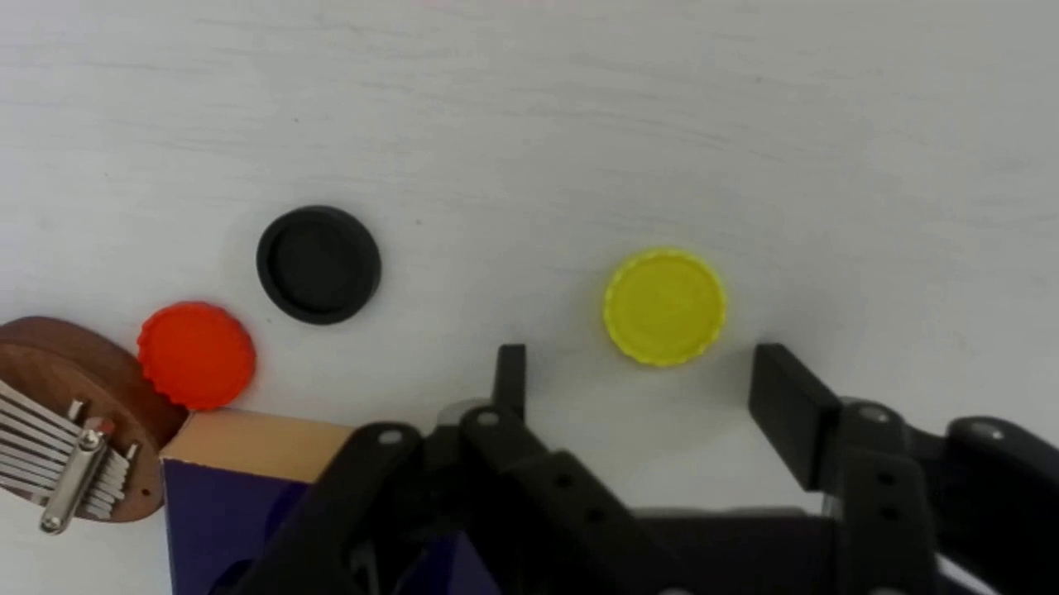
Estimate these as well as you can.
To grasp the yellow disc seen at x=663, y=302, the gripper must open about 1.3 inches.
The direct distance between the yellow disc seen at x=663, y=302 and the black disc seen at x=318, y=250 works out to 3.7 inches.
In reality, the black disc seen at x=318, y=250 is 1.2 inches wide.
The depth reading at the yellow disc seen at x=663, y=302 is 6.3 inches.
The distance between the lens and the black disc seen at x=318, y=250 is 6.4 inches.
